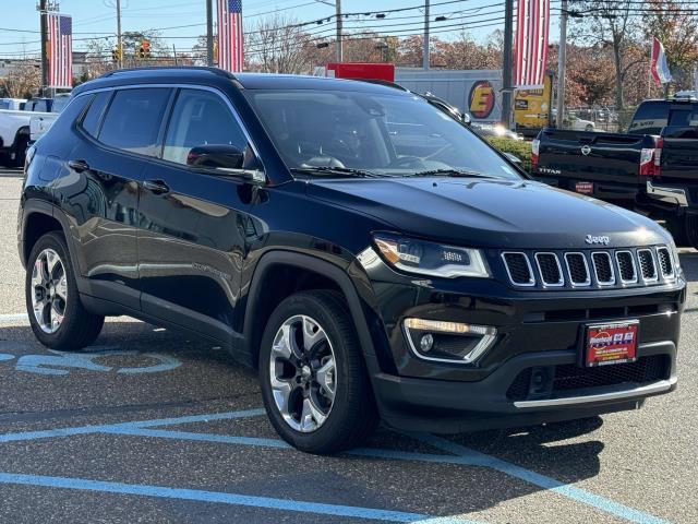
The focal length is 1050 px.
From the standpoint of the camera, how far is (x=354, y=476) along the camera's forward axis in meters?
4.73

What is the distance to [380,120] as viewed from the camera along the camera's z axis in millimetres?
6039

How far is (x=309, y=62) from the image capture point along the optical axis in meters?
77.8

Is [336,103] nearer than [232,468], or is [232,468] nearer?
[232,468]

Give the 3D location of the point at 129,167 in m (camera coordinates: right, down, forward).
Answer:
(-1.32, -0.57, 6.32)

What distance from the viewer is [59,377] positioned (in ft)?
21.2

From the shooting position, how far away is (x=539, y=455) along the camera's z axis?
512 centimetres

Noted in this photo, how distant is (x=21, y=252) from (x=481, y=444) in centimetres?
393

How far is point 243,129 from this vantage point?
5.59 meters

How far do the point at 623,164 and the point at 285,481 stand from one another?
9.14m

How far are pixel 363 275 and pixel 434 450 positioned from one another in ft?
3.59

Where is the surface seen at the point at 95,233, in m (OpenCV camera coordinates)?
(-1.59, -0.18, 6.60)

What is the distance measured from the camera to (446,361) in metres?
4.45

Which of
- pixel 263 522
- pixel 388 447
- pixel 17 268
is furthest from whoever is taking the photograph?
pixel 17 268

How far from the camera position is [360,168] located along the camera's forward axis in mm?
5555

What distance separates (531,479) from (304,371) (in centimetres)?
116

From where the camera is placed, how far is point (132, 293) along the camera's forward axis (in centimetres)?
627

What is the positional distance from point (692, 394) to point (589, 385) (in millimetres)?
2003

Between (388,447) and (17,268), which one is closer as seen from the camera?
(388,447)

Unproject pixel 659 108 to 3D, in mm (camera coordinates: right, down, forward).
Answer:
(4380, -2163, 14852)

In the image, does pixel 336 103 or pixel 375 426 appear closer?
pixel 375 426

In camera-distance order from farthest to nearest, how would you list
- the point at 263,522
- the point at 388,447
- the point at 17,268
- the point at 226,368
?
the point at 17,268 → the point at 226,368 → the point at 388,447 → the point at 263,522

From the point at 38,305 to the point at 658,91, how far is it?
199 ft
